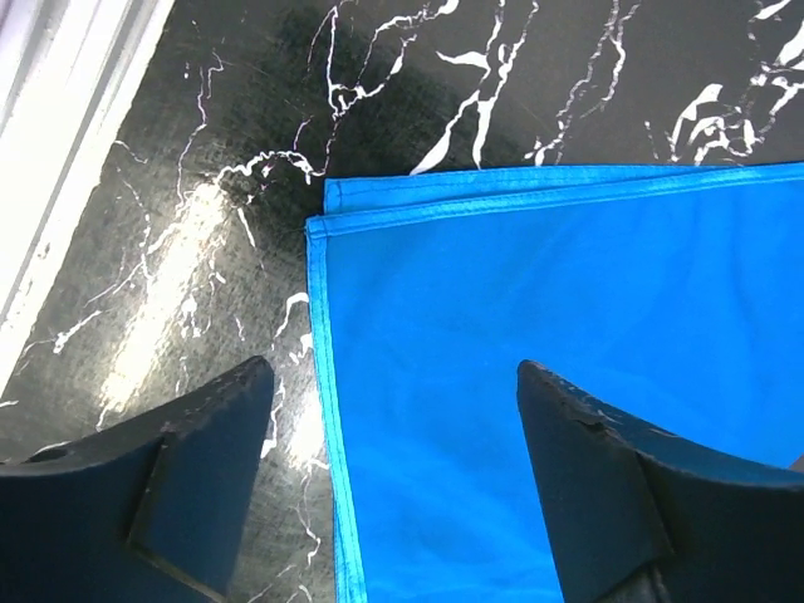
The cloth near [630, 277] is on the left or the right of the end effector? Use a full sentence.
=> With respect to the fingers, the cloth is located on the right.
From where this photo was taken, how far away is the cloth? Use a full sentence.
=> Relative to the camera, the cloth sits at a depth of 25.8 cm.
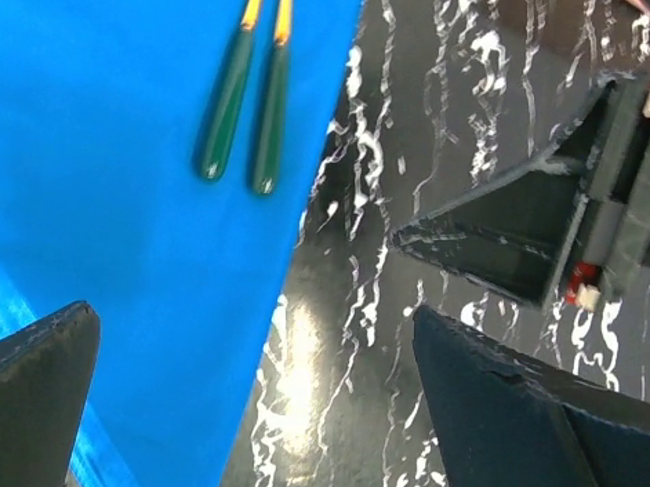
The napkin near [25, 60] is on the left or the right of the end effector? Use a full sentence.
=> With respect to the fingers, the napkin is located on the left.
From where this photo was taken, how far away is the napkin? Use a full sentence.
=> Relative to the camera, the napkin sits at a depth of 24.2 cm.
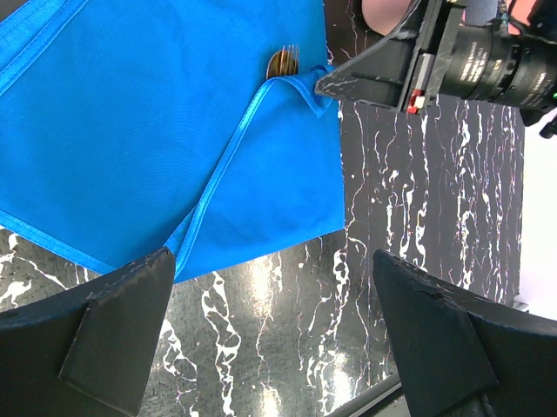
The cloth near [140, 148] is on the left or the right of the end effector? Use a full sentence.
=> With respect to the fingers, the cloth near [140, 148] is located on the left.
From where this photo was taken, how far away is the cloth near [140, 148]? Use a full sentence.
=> Relative to the camera, the cloth near [140, 148] sits at a depth of 26.3 cm.
